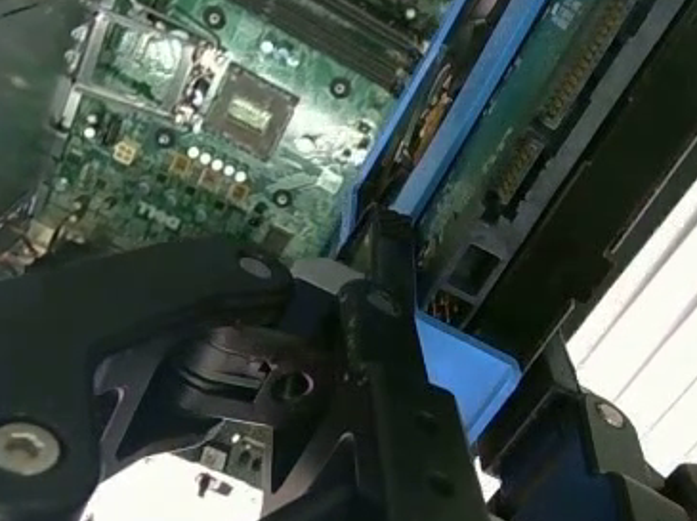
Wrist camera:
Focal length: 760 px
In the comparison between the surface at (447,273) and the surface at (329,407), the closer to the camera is the surface at (329,407).
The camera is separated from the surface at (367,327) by 10.7 centimetres.
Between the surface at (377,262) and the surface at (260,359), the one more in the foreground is the surface at (260,359).
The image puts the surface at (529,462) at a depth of 12.2 centimetres.
